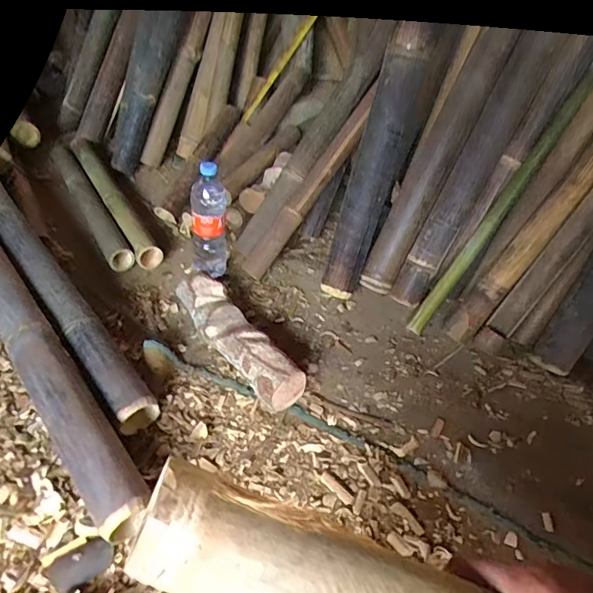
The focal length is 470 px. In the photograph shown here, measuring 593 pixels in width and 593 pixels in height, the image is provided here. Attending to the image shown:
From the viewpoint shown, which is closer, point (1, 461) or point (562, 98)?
point (1, 461)

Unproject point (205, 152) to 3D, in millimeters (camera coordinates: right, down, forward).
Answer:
(-226, -357, 1162)

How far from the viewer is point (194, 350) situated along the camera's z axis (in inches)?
32.09

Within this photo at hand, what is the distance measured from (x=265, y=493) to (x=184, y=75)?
1083 millimetres

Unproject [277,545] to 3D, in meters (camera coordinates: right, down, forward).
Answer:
(-0.011, 0.141, 0.266)

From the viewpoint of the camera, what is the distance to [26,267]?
0.818 meters

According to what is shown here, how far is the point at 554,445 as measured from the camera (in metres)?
0.698

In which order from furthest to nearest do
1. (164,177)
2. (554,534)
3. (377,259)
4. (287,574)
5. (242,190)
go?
(164,177)
(242,190)
(377,259)
(554,534)
(287,574)

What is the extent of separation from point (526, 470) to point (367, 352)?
296 millimetres

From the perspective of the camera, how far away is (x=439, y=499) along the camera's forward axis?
630 mm

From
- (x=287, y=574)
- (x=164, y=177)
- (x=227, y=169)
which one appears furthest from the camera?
(x=164, y=177)

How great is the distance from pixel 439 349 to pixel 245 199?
50.7 centimetres

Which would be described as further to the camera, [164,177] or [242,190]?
[164,177]

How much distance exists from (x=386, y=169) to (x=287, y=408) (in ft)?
1.426

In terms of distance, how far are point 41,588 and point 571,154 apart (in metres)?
1.086

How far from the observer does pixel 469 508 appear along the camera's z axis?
2.043 feet

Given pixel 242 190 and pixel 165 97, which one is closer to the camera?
pixel 242 190

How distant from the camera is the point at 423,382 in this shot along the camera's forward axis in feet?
2.563

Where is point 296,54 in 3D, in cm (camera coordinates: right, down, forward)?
(0.1, -65.0, 125.9)

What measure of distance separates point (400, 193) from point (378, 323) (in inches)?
10.61

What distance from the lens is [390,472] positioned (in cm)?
65.6

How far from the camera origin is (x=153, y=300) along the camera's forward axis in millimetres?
905

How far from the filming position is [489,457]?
68.7 centimetres
